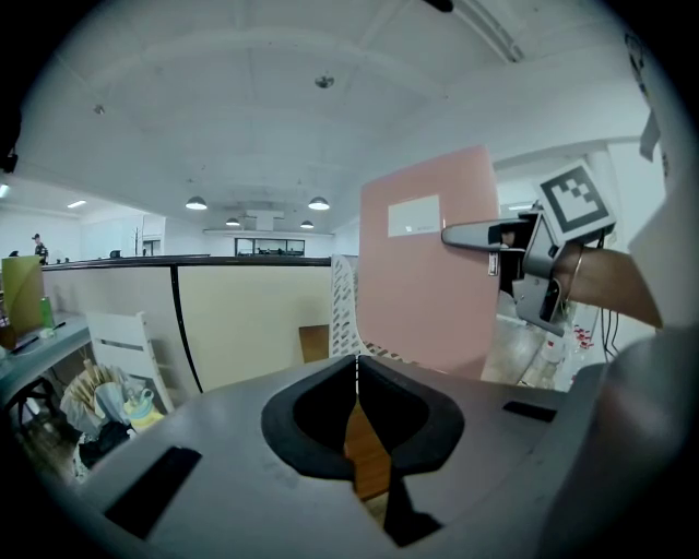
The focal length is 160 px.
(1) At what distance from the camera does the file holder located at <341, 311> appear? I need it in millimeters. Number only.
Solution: 370
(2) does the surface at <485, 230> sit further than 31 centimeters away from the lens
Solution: No.
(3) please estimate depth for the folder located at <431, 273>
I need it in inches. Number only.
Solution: 8.5
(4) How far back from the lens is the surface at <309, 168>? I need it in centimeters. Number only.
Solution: 350.0
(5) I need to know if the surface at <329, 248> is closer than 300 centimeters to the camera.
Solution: No.
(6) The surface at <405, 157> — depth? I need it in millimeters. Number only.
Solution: 2503
